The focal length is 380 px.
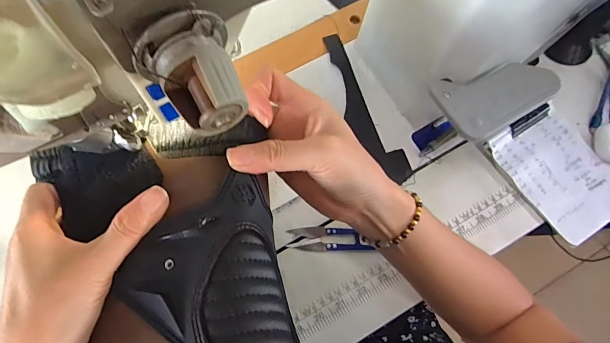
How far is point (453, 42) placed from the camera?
32.6cm

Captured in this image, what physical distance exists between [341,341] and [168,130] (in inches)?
10.26

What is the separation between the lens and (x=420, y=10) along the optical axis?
1.096 ft

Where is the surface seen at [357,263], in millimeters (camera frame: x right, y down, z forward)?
(56, 98, 399)

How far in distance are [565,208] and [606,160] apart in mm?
93

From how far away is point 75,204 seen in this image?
23.3 centimetres

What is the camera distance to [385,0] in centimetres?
37.4

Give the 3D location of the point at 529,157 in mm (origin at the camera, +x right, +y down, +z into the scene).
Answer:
(255, -15, 438)

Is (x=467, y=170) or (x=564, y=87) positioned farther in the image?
(x=564, y=87)

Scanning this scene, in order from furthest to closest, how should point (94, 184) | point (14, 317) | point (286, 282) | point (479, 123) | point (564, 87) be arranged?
point (564, 87) → point (286, 282) → point (479, 123) → point (94, 184) → point (14, 317)

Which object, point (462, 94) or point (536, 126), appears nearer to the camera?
point (462, 94)

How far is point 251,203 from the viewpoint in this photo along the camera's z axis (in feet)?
0.73

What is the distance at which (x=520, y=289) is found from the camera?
1.131ft

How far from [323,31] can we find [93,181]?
0.36 m

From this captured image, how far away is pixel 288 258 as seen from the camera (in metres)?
0.40

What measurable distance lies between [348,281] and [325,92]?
0.23 metres

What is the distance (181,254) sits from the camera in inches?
8.19

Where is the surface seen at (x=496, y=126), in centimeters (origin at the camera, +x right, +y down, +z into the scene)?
(17.6, -4.1, 35.5)

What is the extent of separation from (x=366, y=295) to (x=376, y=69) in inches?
10.39

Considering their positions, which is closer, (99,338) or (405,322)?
(99,338)

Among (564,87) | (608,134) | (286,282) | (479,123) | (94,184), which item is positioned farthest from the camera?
(564,87)

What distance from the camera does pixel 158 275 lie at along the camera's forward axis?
0.673 ft

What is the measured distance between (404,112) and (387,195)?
0.763 feet
